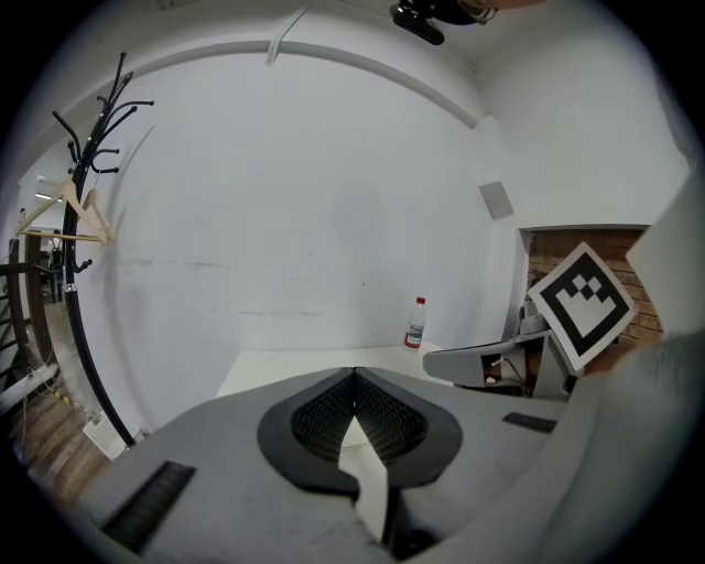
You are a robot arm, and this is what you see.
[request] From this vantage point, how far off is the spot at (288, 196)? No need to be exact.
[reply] The distance between the lens and the spot at (288, 196) is 51 cm.
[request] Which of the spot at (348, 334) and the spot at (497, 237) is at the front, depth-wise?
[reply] Looking at the spot at (348, 334) and the spot at (497, 237), the camera sits closer to the spot at (348, 334).
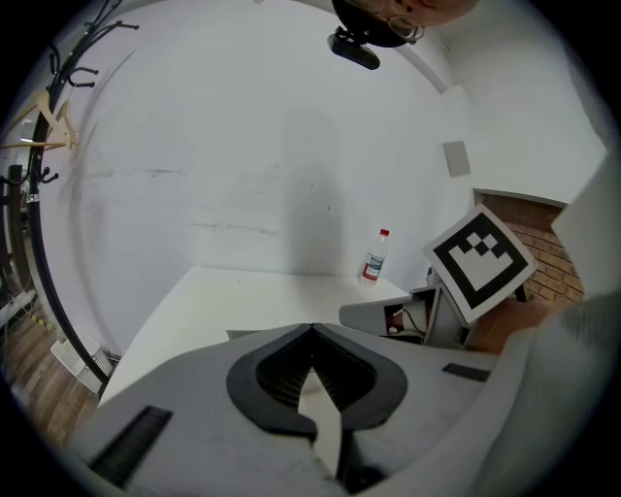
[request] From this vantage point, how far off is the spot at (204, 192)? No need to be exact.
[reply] The distance between the lens and the spot at (204, 192) is 37 cm.
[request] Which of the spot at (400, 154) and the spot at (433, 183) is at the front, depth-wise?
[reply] Looking at the spot at (400, 154) and the spot at (433, 183), the camera sits closer to the spot at (400, 154).
